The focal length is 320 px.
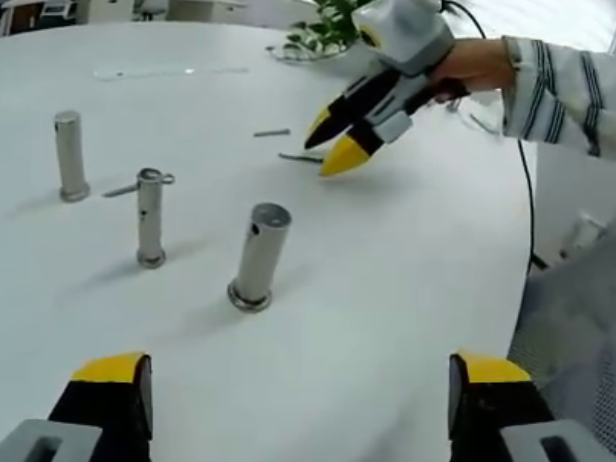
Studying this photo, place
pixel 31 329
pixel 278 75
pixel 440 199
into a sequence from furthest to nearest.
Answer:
pixel 278 75 > pixel 440 199 > pixel 31 329

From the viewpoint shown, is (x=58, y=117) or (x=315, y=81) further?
(x=315, y=81)

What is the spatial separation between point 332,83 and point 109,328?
67.8 cm

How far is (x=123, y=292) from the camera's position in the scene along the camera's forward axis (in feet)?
0.533

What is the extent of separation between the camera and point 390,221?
308 mm

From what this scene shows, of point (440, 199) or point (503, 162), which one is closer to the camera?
point (440, 199)

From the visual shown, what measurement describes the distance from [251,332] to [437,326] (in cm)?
13.8

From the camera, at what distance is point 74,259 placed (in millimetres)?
163

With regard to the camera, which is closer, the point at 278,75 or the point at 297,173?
the point at 297,173

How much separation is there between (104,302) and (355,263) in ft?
0.584

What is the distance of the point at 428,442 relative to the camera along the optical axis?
0.489 ft

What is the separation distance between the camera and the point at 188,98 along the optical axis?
0.385 metres

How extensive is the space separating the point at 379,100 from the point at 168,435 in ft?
1.054

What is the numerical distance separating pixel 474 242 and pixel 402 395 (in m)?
0.227

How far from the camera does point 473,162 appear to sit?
1.896ft

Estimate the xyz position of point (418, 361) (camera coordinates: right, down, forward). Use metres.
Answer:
(0.073, 0.087, 0.193)

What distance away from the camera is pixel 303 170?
1.077ft

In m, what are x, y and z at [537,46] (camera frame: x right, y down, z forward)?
(0.216, -0.166, 0.205)

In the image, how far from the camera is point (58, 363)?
116 mm

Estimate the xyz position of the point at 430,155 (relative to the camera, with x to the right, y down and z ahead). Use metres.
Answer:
(0.209, -0.126, 0.509)

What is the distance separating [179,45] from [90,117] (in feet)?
1.478

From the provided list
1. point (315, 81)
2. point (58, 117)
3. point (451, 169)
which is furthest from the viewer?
point (315, 81)

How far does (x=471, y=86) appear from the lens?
0.261 m
